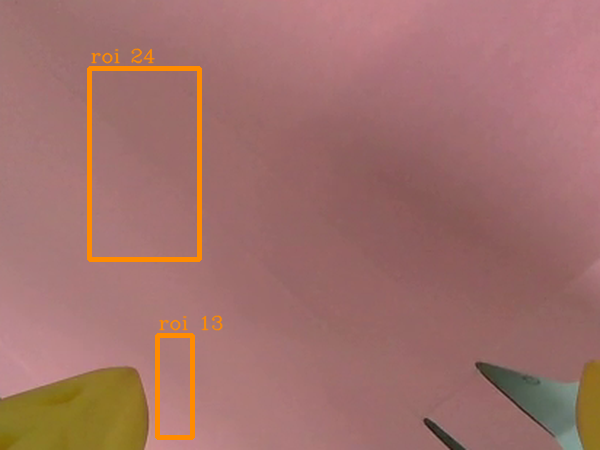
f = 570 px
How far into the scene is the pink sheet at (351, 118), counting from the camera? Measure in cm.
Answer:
about 16.3 centimeters
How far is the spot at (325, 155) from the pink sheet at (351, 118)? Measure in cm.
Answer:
about 1.5 centimeters
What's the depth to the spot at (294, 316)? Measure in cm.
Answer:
about 19.5 centimeters
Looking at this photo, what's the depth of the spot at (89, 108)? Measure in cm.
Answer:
about 20.8 centimeters
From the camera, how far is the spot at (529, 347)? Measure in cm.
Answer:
about 16.3 centimeters
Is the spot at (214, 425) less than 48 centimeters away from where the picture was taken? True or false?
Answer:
true
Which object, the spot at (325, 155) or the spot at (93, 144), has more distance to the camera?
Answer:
the spot at (93, 144)
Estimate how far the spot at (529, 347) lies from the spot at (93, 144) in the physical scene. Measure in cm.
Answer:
about 16.3 centimeters
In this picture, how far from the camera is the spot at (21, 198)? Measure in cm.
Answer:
about 23.5 centimeters
